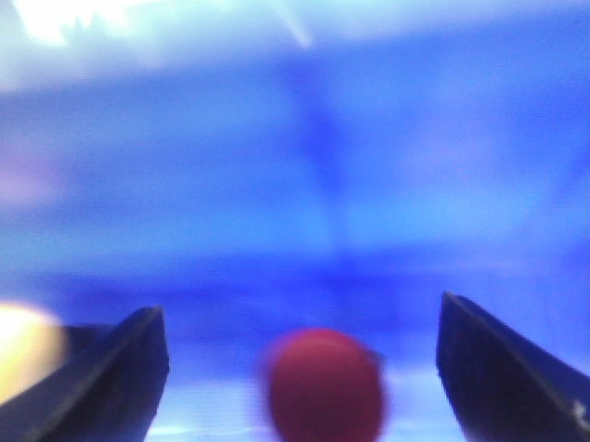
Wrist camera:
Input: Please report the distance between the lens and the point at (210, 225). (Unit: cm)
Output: 15.5 centimeters or so.
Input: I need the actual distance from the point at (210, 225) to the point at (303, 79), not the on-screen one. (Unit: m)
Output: Roughly 0.060 meters.
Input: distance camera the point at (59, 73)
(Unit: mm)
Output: 132 millimeters from the camera.
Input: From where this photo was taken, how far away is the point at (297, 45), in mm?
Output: It's 120 millimeters away.
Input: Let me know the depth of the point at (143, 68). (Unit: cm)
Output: 12.9 centimeters, roughly.
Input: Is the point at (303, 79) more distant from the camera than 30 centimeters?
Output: no
